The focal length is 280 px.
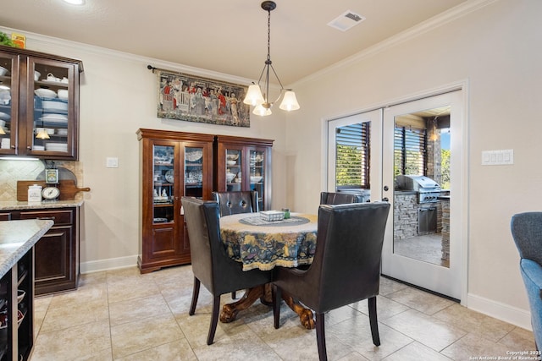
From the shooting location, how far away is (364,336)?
1988mm

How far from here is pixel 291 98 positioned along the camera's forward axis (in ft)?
7.64

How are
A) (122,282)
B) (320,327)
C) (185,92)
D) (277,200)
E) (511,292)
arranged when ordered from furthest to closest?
1. (277,200)
2. (185,92)
3. (122,282)
4. (511,292)
5. (320,327)

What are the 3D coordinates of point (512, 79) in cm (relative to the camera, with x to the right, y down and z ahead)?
(188, -78, 217)

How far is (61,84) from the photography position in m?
2.96

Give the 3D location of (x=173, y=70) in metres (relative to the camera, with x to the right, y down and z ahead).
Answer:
(-1.33, -1.49, 3.78)

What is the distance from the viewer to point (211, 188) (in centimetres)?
368

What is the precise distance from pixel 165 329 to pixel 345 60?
138 inches

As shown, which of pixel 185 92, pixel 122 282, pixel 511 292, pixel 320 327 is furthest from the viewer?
pixel 185 92

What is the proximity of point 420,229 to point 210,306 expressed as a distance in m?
2.23

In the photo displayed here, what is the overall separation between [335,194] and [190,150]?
191cm

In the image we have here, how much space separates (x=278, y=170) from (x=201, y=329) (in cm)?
302

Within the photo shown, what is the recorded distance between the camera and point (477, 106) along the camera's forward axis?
237 centimetres

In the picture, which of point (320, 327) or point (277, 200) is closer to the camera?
point (320, 327)

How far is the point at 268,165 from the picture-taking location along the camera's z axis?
13.4 feet

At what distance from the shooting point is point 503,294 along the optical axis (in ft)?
7.25

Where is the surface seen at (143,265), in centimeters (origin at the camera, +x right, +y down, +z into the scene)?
(-149, 99, 327)

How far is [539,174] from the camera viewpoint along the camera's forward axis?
80.3 inches

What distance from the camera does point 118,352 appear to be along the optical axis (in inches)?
70.9

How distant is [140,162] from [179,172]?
19.7 inches

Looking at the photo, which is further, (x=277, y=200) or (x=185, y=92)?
(x=277, y=200)

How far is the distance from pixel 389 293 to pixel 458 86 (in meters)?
2.03

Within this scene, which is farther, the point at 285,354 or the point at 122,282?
the point at 122,282
